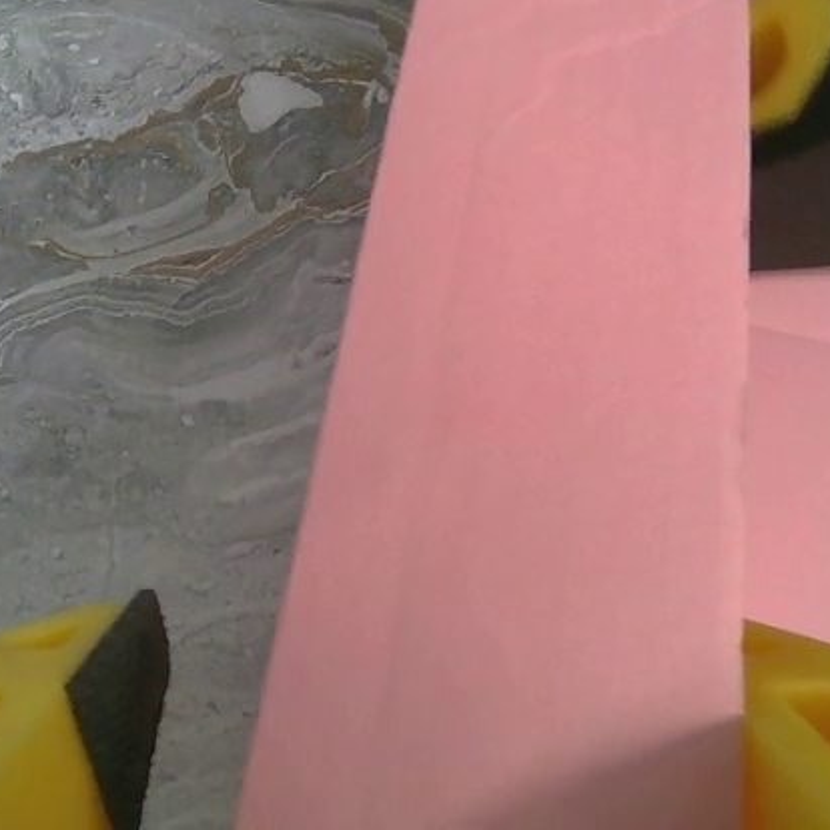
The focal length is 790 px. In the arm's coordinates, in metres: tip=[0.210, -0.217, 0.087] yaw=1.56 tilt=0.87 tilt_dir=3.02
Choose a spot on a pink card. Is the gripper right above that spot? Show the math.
Pink card: pixel (506, 650)
Where the gripper would land: (391, 646)
Offset right in the picture ~ 0.006 m
Offset up in the picture ~ -0.002 m
Picture right, in the arm's axes = (cos(yaw), sin(yaw)) = (cos(1.56), sin(1.56)) = (0.011, 1.000)
Picture up, in the arm's axes = (-sin(yaw), cos(yaw)) = (-1.000, 0.011)
Move = offset right * picture right + offset up * picture up = 0.006 * (0.011, 1.000) + (-0.002) * (-1.000, 0.011) = (0.002, 0.006) m
Goal = tip + move = (0.210, -0.217) + (0.002, 0.006) = (0.212, -0.211) m
Distance to move = sqrt(0.002**2 + 0.006**2) = 0.006 m
Lined up (within 0.02 m)? 0.006 < 0.02, so yes
